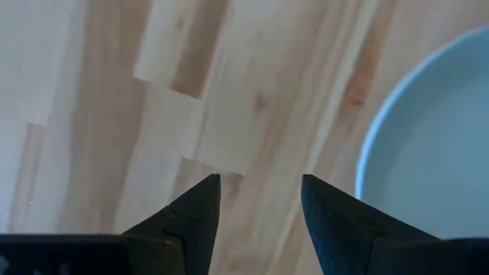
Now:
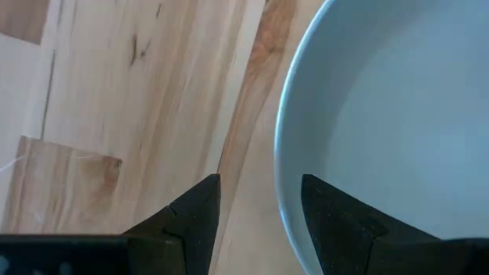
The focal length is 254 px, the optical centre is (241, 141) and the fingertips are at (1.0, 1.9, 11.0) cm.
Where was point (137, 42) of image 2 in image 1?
[262, 97]
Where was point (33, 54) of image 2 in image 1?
[195, 106]
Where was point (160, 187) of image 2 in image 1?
[267, 197]
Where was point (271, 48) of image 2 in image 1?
[354, 102]
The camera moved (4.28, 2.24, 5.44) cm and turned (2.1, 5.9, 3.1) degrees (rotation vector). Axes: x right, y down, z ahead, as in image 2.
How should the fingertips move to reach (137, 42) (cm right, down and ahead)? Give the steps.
In image 1: (262, 97)
Lens distortion: small
Corrected for the turn = (262, 97) rotated by (-2.1, -5.9, -3.1) degrees = (234, 106)
Parallax in x = 234 - 137 = 97 px
Pixels from centre = 234 - 241 = -7 px
Depth = (focal length * move right - pixels from centre * move ahead) / parallax = (254 * 4.28 - (-7) * 5.44) / 97 = (1087.12 - (-38.08)) / 97 = 1125.2 / 97 = 11.6 cm
Right of the camera = (x - centre x) * depth / focal length = (137 - 241) * 11.6 / 254 = -4.7 cm
Down from the camera = (y - centre y) * depth / focal length = (42 - 141) * 11.6 / 254 = -4.5 cm
From the fingertips = (right, down, depth) - fingertips = (-4.7, -4.5, 11.6) - (1.0, 1.9, 11.0) = (-5.7, -6.4, 0.6) cm
Would closing now pinch that exact spot? no
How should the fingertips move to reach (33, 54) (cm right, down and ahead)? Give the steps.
In image 1: (195, 106)
Lens distortion: small
Corrected for the turn = (195, 106) rotated by (-2.1, -5.9, -3.1) degrees = (166, 118)
Parallax in x = 166 - 33 = 133 px
Pixels from centre = 166 - 241 = -75 px
Depth = (focal length * move right - pixels from centre * move ahead) / parallax = (254 * 4.28 - (-75) * 5.44) / 133 = (1087.12 - (-408)) / 133 = 1495.12 / 133 = 11.2 cm
Right of the camera ≈ -9.3 cm
Down from the camera ≈ -4.0 cm
From the fingertips = (right, down, depth) - fingertips = (-9.3, -4.0, 11.2) - (1.0, 1.9, 11.0) = (-10.3, -5.9, 0.2) cm
Would closing now pinch that exact spot? no
